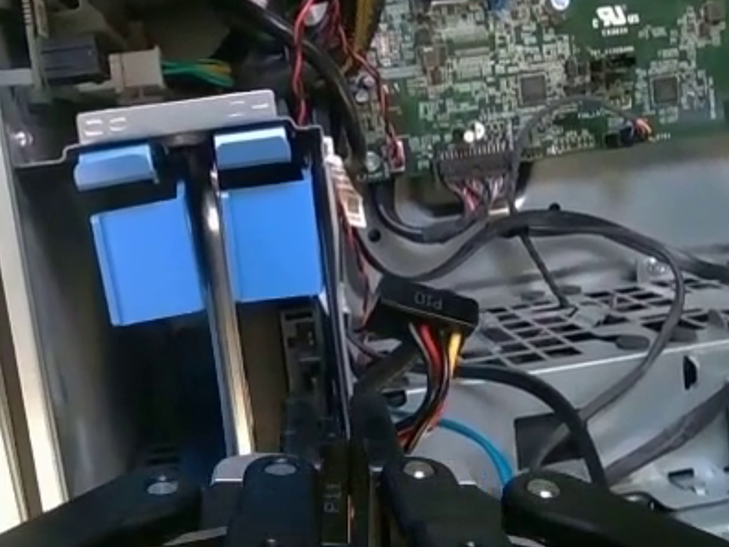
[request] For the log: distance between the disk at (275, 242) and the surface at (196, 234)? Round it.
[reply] Approx. 2 centimetres
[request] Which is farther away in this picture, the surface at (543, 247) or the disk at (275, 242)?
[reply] The surface at (543, 247)
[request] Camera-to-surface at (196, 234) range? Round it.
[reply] Approx. 16 centimetres
